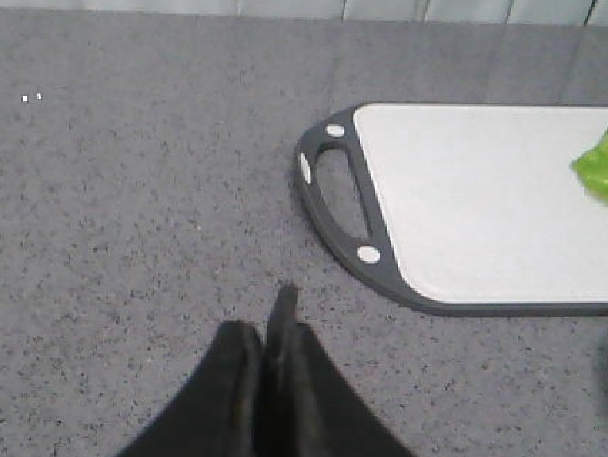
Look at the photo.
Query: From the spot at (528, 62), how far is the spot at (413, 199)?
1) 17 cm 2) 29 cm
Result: 2) 29 cm
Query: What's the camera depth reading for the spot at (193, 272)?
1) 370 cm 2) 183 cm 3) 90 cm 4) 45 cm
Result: 4) 45 cm
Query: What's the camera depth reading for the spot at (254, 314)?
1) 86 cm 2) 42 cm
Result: 2) 42 cm
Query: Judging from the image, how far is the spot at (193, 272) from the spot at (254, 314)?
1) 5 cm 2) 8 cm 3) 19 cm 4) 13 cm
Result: 1) 5 cm
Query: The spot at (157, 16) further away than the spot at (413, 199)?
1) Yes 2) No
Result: 1) Yes
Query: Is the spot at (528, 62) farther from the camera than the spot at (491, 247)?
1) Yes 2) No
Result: 1) Yes
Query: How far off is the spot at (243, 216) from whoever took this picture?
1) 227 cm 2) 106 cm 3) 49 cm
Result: 3) 49 cm
